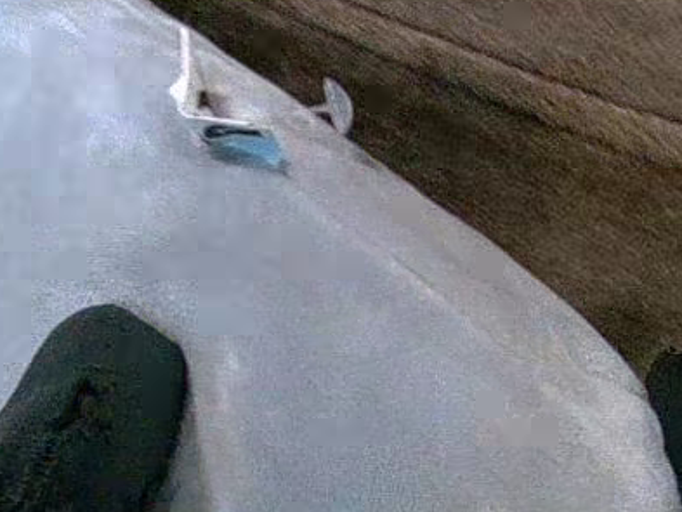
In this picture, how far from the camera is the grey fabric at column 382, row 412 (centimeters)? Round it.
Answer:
~9cm
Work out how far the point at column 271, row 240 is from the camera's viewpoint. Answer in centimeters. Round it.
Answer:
~10cm
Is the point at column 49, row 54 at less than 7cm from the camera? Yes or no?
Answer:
No
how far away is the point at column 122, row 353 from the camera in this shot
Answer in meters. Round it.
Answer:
~0.09m
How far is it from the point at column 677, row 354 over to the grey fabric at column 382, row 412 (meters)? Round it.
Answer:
~0.04m
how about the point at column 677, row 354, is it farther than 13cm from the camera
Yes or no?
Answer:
No
